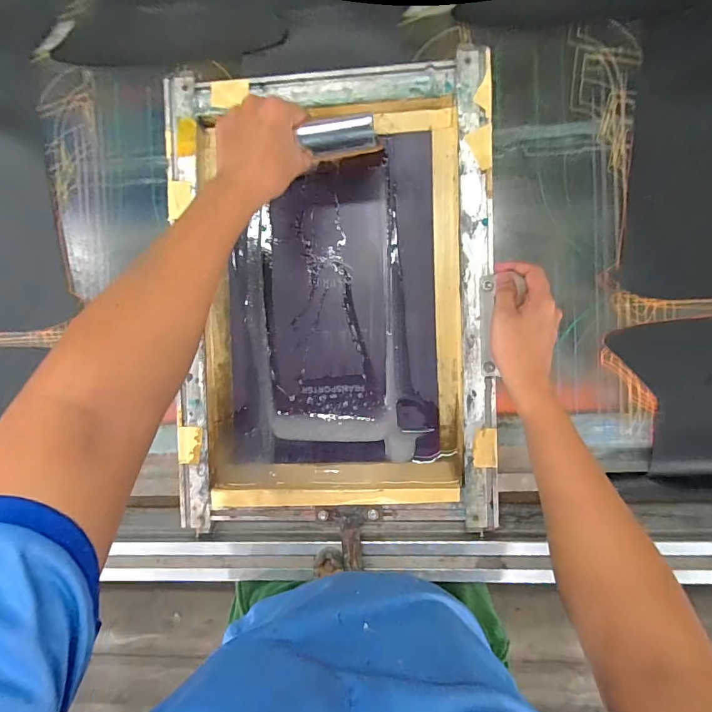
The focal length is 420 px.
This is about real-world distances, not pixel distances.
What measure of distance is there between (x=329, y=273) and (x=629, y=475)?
1.478 ft

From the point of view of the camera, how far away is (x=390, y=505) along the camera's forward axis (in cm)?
51.7

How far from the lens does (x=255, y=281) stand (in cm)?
54.5

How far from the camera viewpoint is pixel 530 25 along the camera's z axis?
50.3cm

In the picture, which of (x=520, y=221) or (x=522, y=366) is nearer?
(x=522, y=366)

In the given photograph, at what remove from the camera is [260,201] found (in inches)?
15.18

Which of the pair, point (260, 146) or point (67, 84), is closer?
point (260, 146)

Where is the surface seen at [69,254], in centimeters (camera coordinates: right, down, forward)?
(-38.8, -13.7, 56.7)

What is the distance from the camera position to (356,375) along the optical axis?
54.2 centimetres

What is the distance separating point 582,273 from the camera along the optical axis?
0.519 m

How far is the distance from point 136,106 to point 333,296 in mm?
357

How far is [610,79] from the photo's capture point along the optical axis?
19.57 inches

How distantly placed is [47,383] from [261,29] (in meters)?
0.511

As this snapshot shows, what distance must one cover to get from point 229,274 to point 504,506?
1.542 feet

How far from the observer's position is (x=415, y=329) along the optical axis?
0.533m

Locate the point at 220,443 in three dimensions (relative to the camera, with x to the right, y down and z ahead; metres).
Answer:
(-0.179, 0.115, 0.554)

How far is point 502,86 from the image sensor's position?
518 millimetres

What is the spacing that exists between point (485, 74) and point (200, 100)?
1.121 ft

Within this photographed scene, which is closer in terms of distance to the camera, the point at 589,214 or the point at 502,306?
the point at 502,306

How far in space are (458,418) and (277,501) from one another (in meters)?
0.253

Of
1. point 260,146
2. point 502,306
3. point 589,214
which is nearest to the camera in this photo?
point 260,146

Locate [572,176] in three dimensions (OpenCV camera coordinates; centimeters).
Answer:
(26.5, -22.0, 51.3)

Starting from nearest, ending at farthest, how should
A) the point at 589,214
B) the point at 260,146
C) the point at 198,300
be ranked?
the point at 198,300 → the point at 260,146 → the point at 589,214
